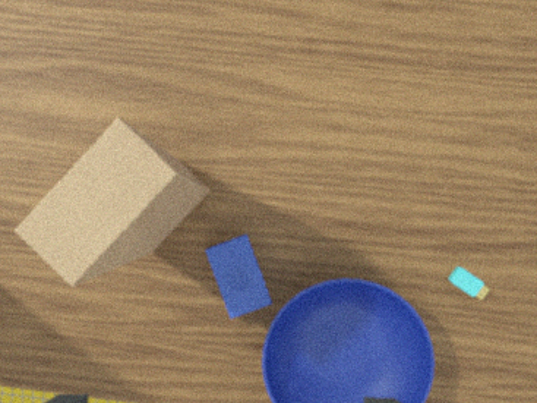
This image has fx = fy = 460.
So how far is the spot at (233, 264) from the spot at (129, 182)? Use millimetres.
228 millimeters
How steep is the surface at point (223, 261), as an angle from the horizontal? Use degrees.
1 deg
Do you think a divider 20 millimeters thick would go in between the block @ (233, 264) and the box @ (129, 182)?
yes
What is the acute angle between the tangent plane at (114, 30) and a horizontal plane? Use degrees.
0 deg
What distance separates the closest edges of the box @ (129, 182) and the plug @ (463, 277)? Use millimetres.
279 millimeters
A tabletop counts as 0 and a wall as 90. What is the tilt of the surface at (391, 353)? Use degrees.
34 deg
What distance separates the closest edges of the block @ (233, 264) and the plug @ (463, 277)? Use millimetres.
195 millimeters
